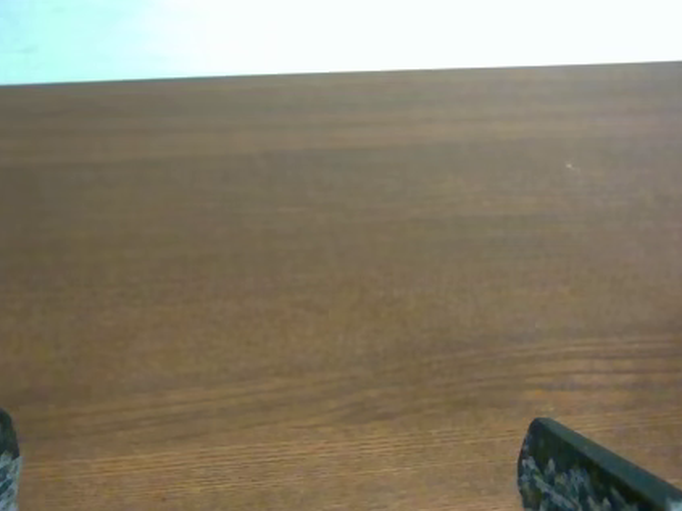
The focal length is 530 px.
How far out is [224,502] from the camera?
26.9cm

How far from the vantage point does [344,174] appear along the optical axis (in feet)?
1.561

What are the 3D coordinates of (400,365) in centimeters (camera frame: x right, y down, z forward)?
(3.7, 7.0, 34.3)

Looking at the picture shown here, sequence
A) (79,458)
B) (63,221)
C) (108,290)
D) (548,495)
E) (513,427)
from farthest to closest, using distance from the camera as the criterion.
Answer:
(63,221), (108,290), (513,427), (79,458), (548,495)

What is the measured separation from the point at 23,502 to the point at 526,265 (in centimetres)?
36.8

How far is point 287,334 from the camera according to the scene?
1.143 feet

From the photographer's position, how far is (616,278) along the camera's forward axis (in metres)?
0.418

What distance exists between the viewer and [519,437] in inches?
12.49

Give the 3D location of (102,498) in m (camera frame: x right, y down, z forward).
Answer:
(-0.126, 0.129, 0.261)

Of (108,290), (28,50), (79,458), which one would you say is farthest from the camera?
(28,50)

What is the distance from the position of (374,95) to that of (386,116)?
1.61 inches

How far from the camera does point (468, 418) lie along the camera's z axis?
0.322m

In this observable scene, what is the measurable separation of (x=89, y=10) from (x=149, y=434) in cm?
43.2

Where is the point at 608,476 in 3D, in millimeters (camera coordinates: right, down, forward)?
(37, 31, 78)

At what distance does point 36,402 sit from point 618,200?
48.4cm

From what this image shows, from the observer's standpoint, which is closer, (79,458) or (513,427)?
(79,458)

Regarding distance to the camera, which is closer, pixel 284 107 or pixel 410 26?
pixel 284 107

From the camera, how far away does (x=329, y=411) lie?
314 mm

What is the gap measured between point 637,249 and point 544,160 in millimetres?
122

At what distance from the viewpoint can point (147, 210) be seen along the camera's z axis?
1.371 ft

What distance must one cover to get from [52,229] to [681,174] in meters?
0.560

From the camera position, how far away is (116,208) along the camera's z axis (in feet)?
1.364
